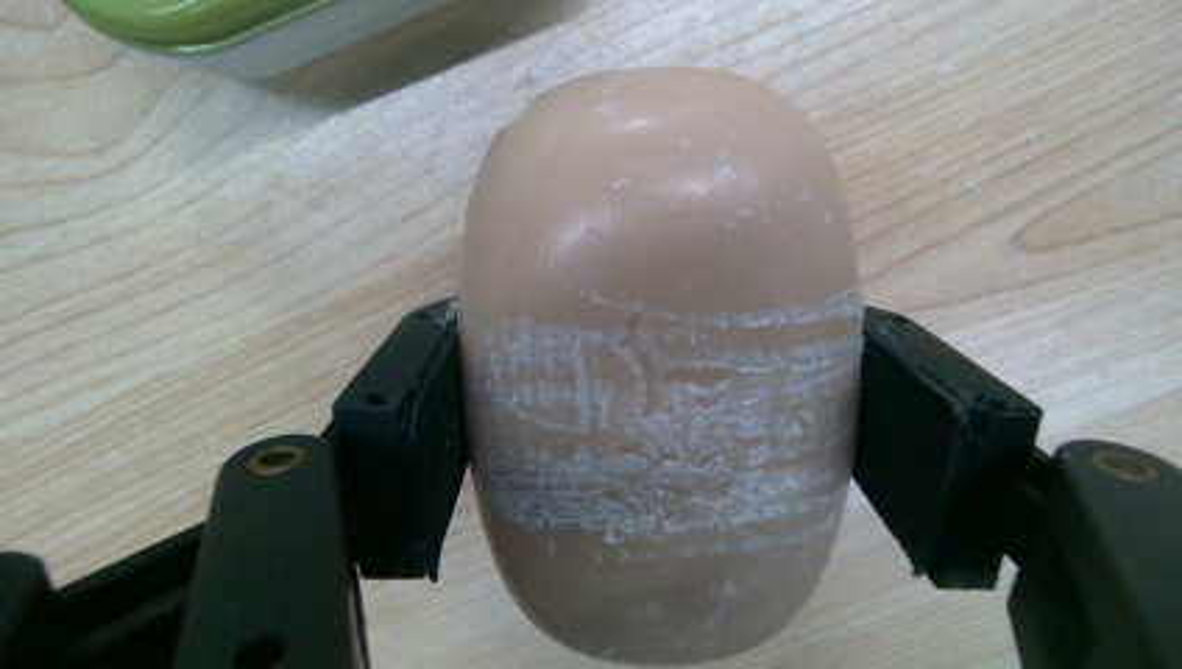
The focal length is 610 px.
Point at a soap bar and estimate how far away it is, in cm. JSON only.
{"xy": [662, 302], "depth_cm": 7.0}
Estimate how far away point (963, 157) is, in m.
0.127
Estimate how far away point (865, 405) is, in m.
0.086
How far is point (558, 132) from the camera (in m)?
0.075
